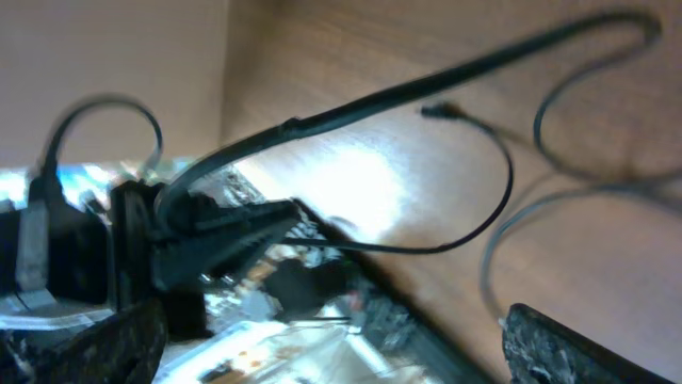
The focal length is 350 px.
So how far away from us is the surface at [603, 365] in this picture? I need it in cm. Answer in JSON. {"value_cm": 6.2}
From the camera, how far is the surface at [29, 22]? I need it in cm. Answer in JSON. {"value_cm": 56.5}
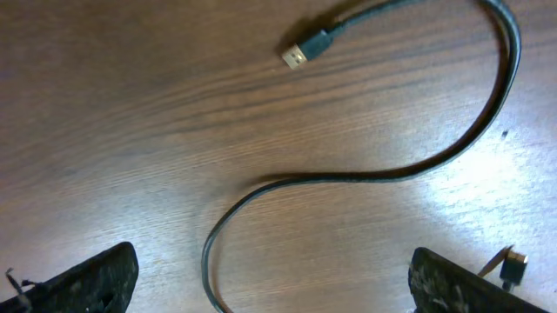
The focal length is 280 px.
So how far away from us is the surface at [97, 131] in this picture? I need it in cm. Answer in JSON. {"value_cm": 21.5}
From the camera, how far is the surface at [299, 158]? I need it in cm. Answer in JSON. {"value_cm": 21.9}
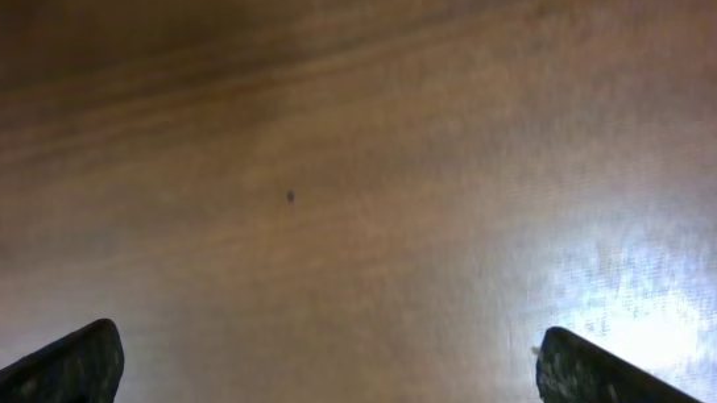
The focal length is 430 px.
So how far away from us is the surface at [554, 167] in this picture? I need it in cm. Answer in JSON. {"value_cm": 21.4}
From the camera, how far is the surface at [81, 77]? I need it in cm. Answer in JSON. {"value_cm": 21.2}
